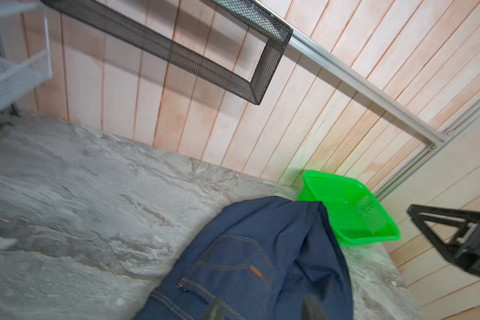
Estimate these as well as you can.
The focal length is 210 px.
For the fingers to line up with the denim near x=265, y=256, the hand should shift 0.011 meters right.
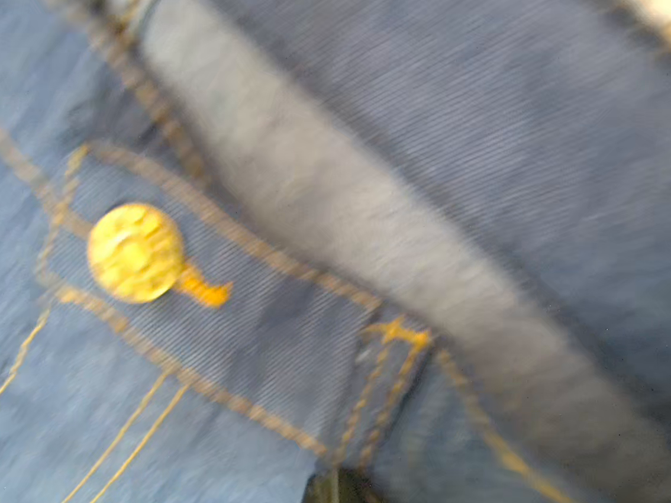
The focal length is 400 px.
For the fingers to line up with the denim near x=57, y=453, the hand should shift 0.075 meters left.
